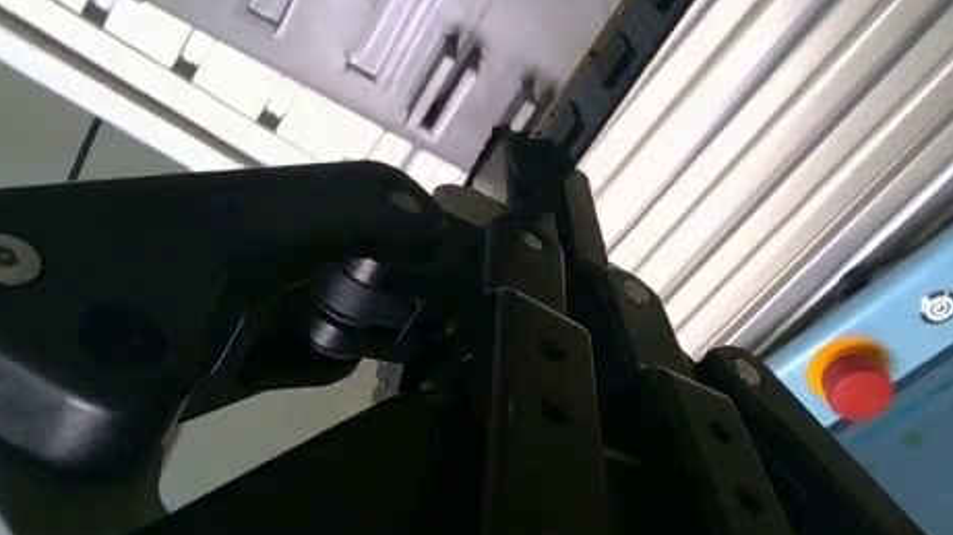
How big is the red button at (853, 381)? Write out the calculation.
True size ≈ 3.1 cm
Edges: (839, 356), (874, 417)
Size in pixels = √((874 - 839)² + (417 - 356)²) = 70 px
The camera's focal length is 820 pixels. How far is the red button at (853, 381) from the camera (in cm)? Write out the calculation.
Distance = focal length × true size / size in pixels = 820 × 3.1 / 70 = 36.3 cm
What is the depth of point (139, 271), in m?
0.078
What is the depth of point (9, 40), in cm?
33.1
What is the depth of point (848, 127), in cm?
35.3
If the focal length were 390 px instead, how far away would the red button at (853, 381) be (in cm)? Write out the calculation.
Distance = focal length × true size / size in pixels = 390 × 3.1 / 70 = 17.3 cm
